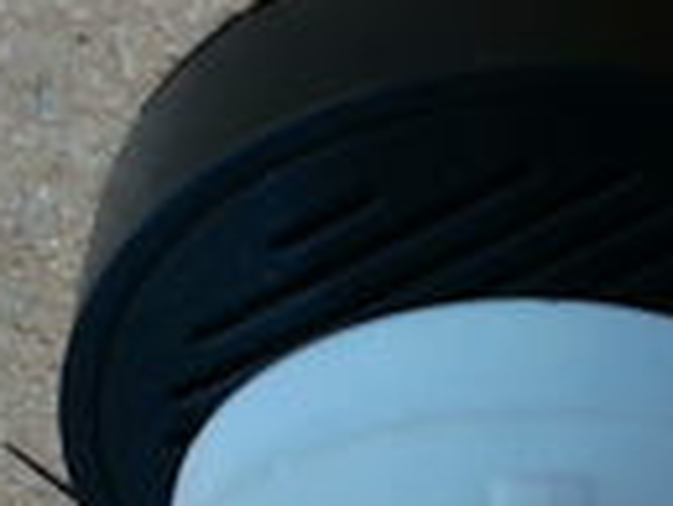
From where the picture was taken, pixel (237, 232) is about 180 millimeters away.
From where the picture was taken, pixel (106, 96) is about 205 millimeters away.
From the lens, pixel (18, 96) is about 205 millimeters away.
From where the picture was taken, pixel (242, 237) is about 180 millimeters away.
